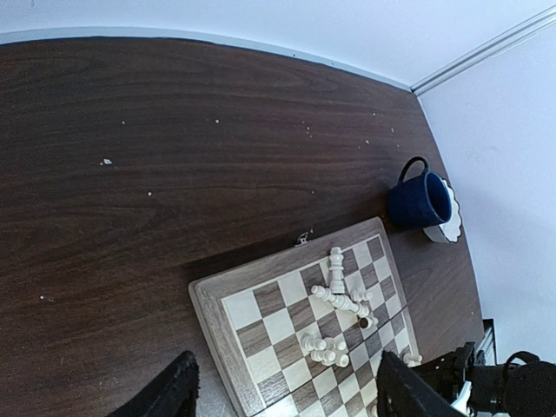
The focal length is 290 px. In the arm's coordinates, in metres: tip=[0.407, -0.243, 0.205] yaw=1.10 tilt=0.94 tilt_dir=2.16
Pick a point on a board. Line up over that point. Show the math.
Board: pixel (257, 307)
Where the gripper would land: (173, 334)
Error right in the image ≈ 0.076 m
Error up in the image ≈ 0.031 m
Image right, in the arm's axes = (cos(yaw), sin(yaw)) = (cos(1.10), sin(1.10)) = (0.454, 0.891)
Image up, in the arm's axes = (-sin(yaw), cos(yaw)) = (-0.891, 0.454)
Move = error right × image right + error up × image up = 0.076 × (0.454, 0.891) + 0.031 × (-0.891, 0.454) = (0.007, 0.082) m
New position = tip + move = (0.407, -0.243) + (0.007, 0.082) = (0.414, -0.161) m
Length of the move = √(0.007² + 0.082²) = 0.082 m
Already lined up (within 0.02 m)? 0.082 ≥ 0.02, so no
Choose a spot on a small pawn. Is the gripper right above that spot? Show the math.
Small pawn: pixel (311, 343)
Where the gripper would land: (173, 334)
Error right in the image ≈ 0.141 m
Error up in the image ≈ -0.007 m
Image right, in the arm's axes = (cos(yaw), sin(yaw)) = (cos(1.10), sin(1.10)) = (0.454, 0.891)
Image up, in the arm's axes = (-sin(yaw), cos(yaw)) = (-0.891, 0.454)
Move = error right × image right + error up × image up = 0.141 × (0.454, 0.891) + (-0.007) × (-0.891, 0.454) = (0.070, 0.122) m
New position = tip + move = (0.407, -0.243) + (0.070, 0.122) = (0.477, -0.121) m
Length of the move = √(0.070² + 0.122²) = 0.141 m
Lined up (within 0.02 m)? 0.141 ≥ 0.02, so no
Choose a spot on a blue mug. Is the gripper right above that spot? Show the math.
Blue mug: pixel (420, 204)
Where the gripper would land: (173, 334)
Error right in the image ≈ 0.324 m
Error up in the image ≈ 0.183 m
Image right, in the arm's axes = (cos(yaw), sin(yaw)) = (cos(1.10), sin(1.10)) = (0.454, 0.891)
Image up, in the arm's axes = (-sin(yaw), cos(yaw)) = (-0.891, 0.454)
Move = error right × image right + error up × image up = 0.324 × (0.454, 0.891) + 0.183 × (-0.891, 0.454) = (-0.016, 0.372) m
New position = tip + move = (0.407, -0.243) + (-0.016, 0.372) = (0.391, 0.129) m
Length of the move = √((-0.016)² + 0.372²) = 0.372 m
Lined up (within 0.02 m)? 0.372 ≥ 0.02, so no
